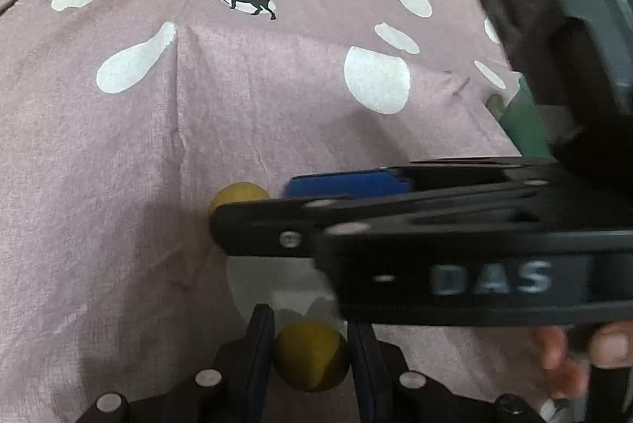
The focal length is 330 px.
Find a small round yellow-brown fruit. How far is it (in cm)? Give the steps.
Pixel: (239, 192)
Endpoints: (211, 202), (261, 187)
Size in pixels = sqrt((261 - 211)^2 + (202 - 187)^2) = 52 px
True size: about 2.4 cm
Distance = focal length * true size / size in pixels = 330 * 2.4 / 52 = 15.2 cm
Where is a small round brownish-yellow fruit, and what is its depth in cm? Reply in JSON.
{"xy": [312, 356], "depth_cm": 10.3}
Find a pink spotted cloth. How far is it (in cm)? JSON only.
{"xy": [64, 128], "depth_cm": 14.6}
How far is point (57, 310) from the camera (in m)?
0.091
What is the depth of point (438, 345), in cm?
15.9
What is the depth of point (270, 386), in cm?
11.9
